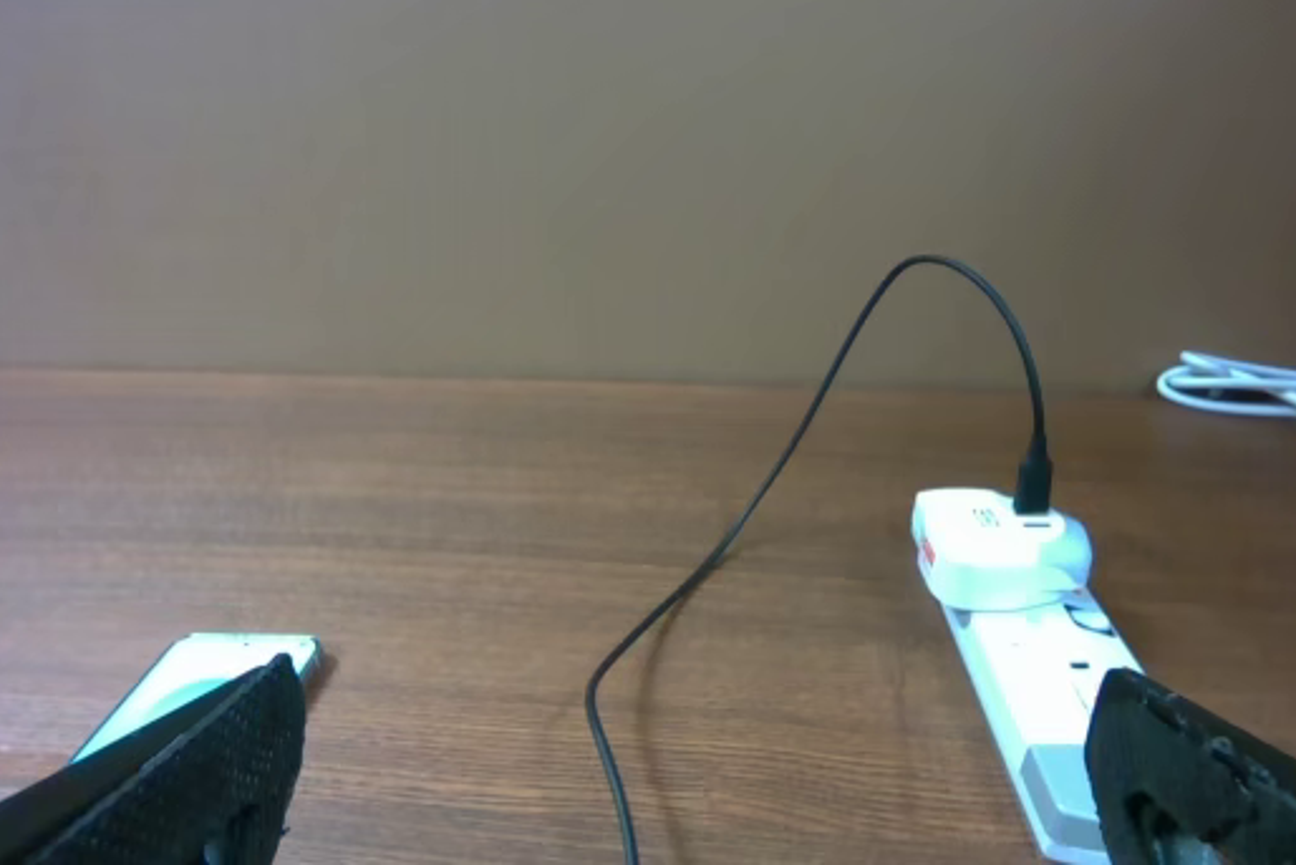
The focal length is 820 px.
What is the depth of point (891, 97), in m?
0.54
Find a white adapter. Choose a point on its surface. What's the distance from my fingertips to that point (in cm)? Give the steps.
Where the fingertips would meet: at (693, 710), depth ≈ 9.5 cm
White adapter: at (1002, 561), depth ≈ 33.9 cm
Ahead = object depth - fingertip depth = 33.9 - 9.5 = 24.4 cm
Right of the fingertips ≈ 12.8 cm
Down from the fingertips ≈ 2.8 cm
Straight-line distance = √(ahead² + right² + down²) = √(24.4² + 12.8² + 2.8²) = 27.7 cm
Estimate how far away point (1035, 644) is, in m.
0.33
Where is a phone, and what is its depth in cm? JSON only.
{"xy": [208, 659], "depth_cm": 35.1}
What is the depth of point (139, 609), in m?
0.40
